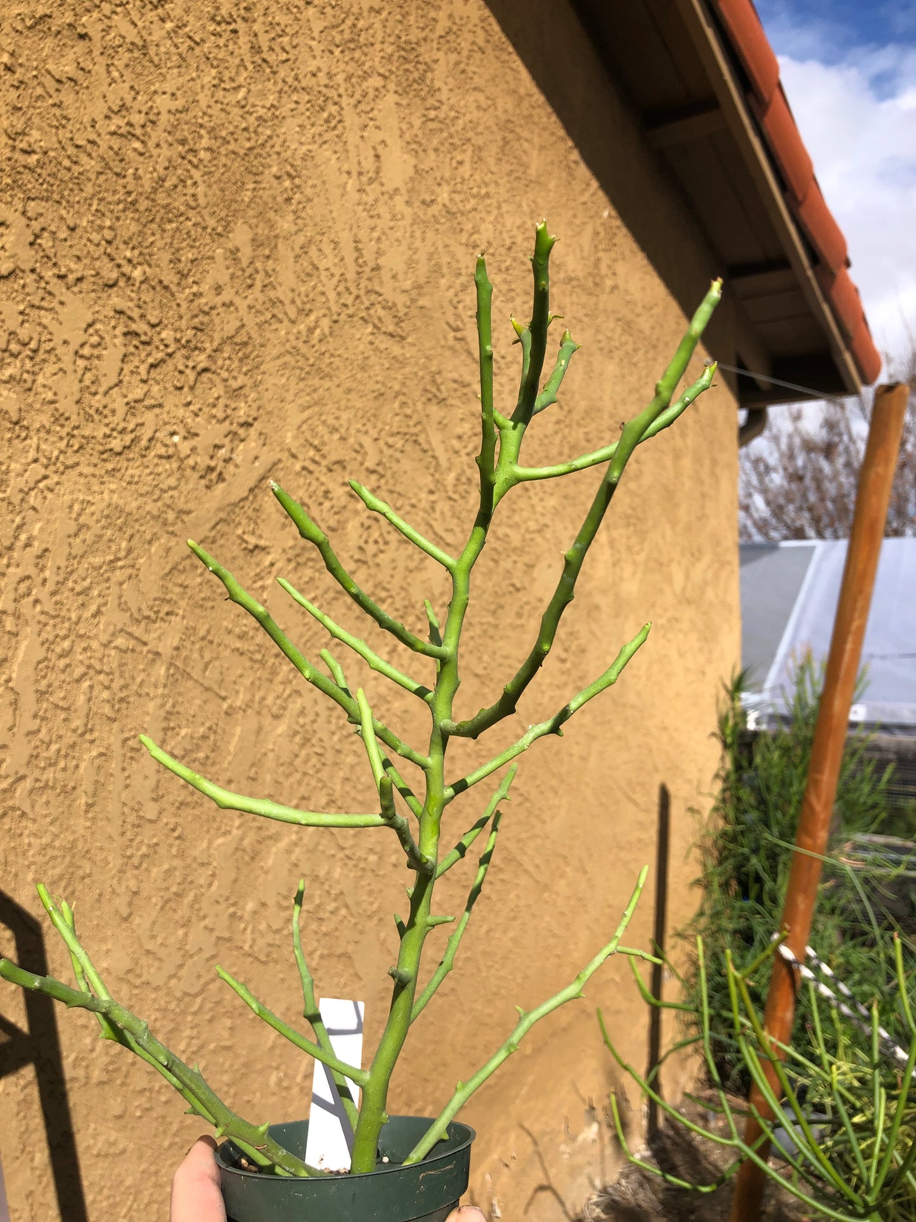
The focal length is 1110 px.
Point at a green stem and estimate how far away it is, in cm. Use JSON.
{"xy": [522, 1033], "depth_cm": 50.5}
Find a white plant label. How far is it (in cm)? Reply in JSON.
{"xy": [325, 1089], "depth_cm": 50.8}
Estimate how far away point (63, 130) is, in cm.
70.5
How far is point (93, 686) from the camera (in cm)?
71.6
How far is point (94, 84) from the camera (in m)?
0.725
